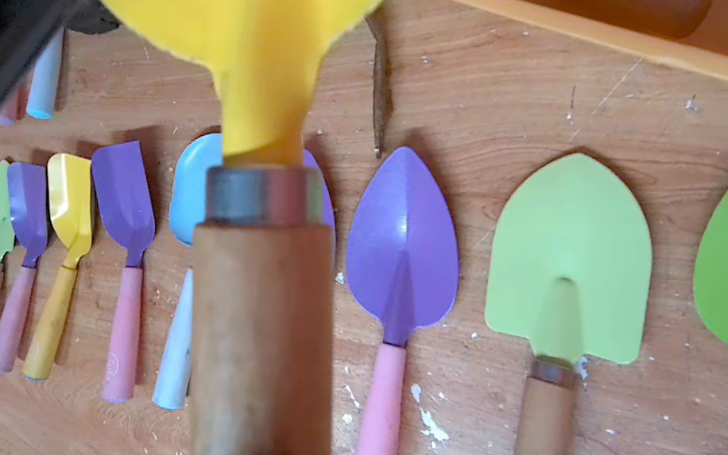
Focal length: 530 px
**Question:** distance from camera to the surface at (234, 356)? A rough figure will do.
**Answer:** Approximately 7 centimetres.

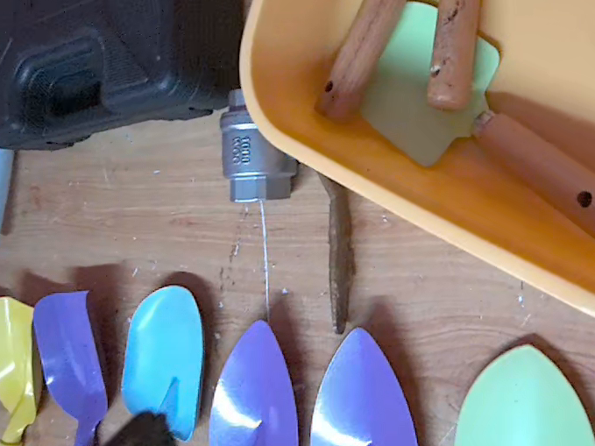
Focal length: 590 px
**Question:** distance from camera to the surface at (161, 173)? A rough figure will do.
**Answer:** Approximately 47 centimetres.

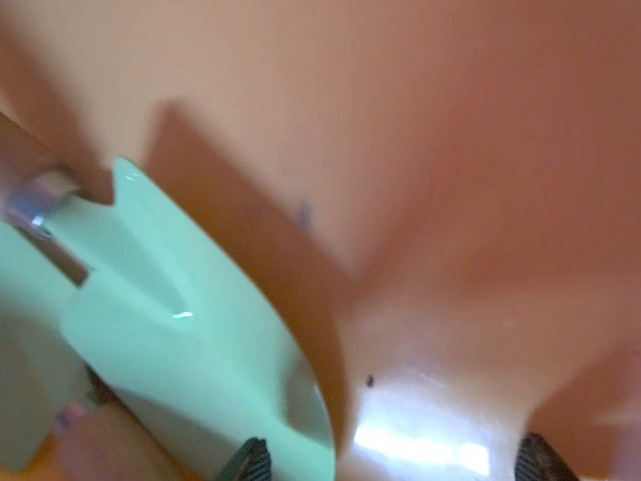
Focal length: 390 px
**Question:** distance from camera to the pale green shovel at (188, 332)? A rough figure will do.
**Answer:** Approximately 12 centimetres.

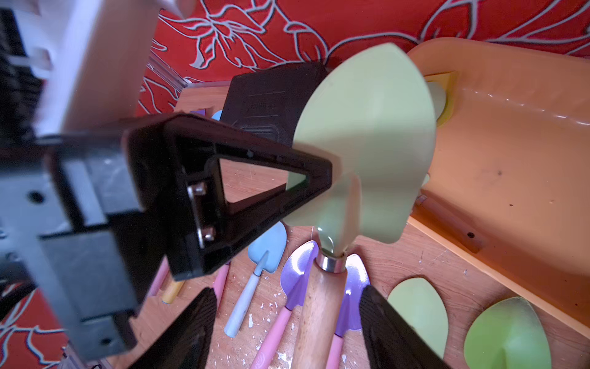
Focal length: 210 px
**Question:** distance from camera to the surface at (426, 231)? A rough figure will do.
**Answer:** Approximately 25 centimetres.

